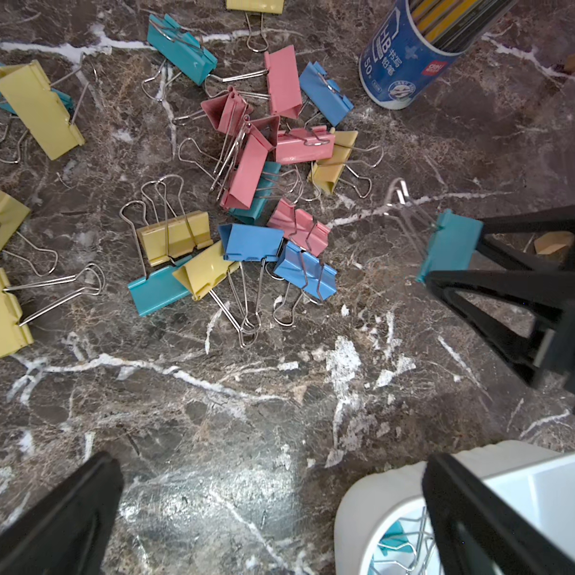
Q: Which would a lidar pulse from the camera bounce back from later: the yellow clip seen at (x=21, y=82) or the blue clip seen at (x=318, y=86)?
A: The blue clip.
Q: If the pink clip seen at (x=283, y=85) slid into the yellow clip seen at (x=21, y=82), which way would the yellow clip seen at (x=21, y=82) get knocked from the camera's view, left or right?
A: Left.
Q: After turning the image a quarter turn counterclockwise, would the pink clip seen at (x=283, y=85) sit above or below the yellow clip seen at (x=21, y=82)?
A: Above.
